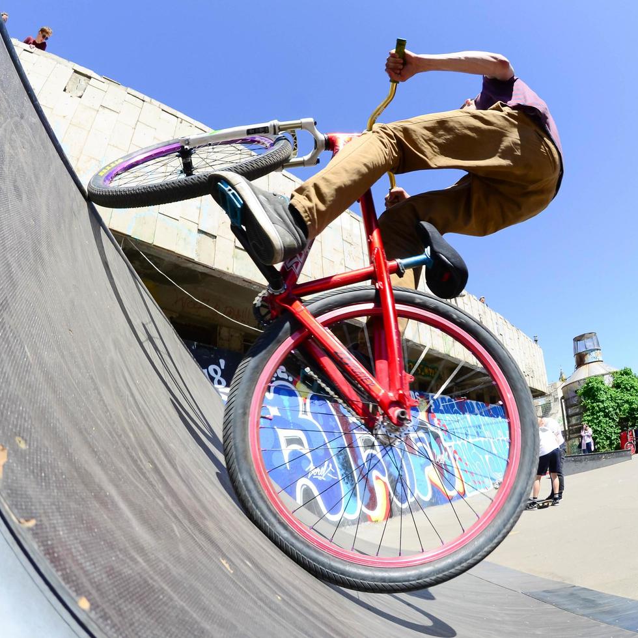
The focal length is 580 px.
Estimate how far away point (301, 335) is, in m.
1.378
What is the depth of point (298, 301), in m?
1.398
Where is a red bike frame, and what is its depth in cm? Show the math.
Pixel: (381, 338)
Edges: (325, 136), (375, 425)
Size in pixels = sqrt((375 - 325)^2 + (425 - 136)^2) = 293 px
Real size ≈ 72.0 cm
Depth = focal length * real size / size in pixels = 580 * 72.0 / 293 = 142.5 cm
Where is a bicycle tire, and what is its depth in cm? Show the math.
Pixel: (321, 557)
Edges: (225, 407), (526, 497)
Size in pixels = sqrt((526 - 225)^2 + (497 - 407)^2) = 314 px
Real size ≈ 70.1 cm
Depth = focal length * real size / size in pixels = 580 * 70.1 / 314 = 129.5 cm
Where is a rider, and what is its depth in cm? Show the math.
Pixel: (416, 144)
Edges: (245, 228), (552, 124)
Size in pixels = sqrt((552 - 245)^2 + (228 - 124)^2) = 324 px
Real size ≈ 83.9 cm
Depth = focal length * real size / size in pixels = 580 * 83.9 / 324 = 150.2 cm
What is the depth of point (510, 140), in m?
1.500
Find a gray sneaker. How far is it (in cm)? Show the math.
Pixel: (264, 219)
Edges: (219, 170), (295, 254)
Size in pixels = sqrt((295 - 219)^2 + (254 - 170)^2) = 113 px
Real size ≈ 25.3 cm
Depth = focal length * real size / size in pixels = 580 * 25.3 / 113 = 129.9 cm
